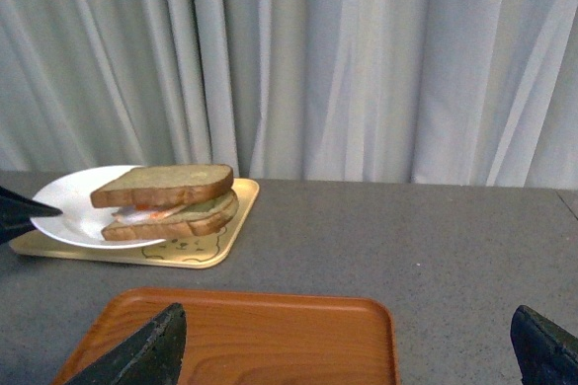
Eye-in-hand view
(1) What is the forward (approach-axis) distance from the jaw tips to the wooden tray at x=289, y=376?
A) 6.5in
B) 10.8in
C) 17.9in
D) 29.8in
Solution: A
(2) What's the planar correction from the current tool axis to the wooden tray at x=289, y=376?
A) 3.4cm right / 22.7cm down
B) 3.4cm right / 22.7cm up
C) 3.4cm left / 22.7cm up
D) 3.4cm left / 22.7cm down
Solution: D
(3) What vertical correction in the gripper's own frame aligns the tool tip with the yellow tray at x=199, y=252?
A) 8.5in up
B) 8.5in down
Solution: B
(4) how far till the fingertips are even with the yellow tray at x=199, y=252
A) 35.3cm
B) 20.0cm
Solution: A
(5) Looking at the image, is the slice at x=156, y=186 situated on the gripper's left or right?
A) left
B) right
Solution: A
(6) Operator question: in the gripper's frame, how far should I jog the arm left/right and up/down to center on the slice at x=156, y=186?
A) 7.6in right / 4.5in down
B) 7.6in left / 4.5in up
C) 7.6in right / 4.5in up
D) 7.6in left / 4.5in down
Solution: D
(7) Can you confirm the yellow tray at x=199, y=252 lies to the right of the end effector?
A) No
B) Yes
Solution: A
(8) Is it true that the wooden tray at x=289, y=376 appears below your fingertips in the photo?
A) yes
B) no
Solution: A
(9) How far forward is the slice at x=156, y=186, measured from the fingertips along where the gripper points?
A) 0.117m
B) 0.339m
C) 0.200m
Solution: B
